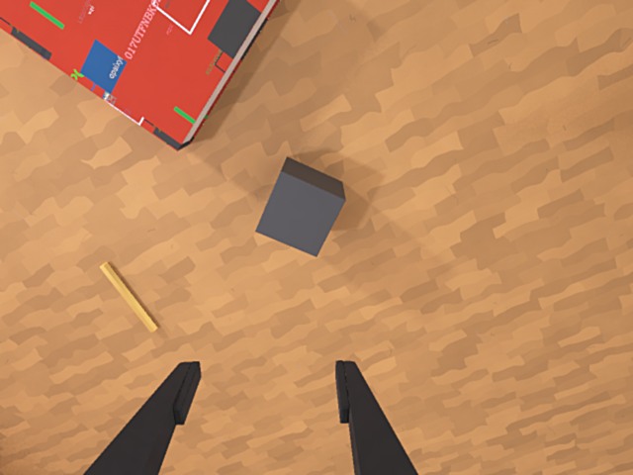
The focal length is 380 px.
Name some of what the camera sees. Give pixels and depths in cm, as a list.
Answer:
- block (302, 207): 26.9 cm

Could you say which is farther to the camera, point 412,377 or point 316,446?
point 316,446

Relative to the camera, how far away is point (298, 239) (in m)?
0.28

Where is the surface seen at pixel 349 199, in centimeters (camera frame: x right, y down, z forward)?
(2.8, -3.2, 31.8)

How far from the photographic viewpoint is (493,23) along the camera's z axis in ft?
0.87

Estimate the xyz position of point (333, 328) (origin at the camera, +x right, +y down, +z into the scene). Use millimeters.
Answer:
(17, 88, 370)

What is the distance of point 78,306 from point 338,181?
0.27 meters

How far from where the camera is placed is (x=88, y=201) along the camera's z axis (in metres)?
0.32

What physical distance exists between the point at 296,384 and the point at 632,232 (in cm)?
34.0

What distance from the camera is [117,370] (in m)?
0.39

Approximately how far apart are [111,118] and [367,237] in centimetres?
22.6

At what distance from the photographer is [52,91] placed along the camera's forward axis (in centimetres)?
28.7

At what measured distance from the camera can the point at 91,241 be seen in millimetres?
337

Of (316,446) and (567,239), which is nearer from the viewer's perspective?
(567,239)

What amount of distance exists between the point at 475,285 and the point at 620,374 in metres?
0.19

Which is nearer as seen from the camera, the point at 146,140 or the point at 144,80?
the point at 144,80

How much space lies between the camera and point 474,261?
34.0 centimetres

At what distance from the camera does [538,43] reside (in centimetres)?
27.1
